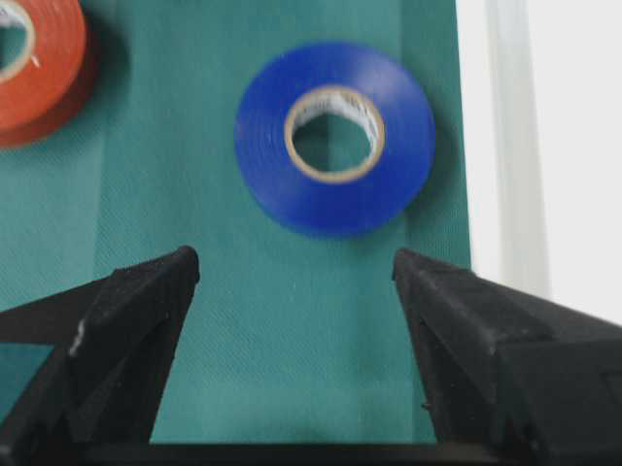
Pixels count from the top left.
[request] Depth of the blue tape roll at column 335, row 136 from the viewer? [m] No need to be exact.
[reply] 0.25m.
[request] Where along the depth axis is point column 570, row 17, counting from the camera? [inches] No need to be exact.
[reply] 10in.
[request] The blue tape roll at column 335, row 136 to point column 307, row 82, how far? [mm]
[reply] 27mm.
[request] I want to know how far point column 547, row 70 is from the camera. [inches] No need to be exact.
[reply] 10in.
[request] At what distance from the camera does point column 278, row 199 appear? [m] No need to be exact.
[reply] 0.23m.
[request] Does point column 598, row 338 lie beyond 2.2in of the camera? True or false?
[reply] True.
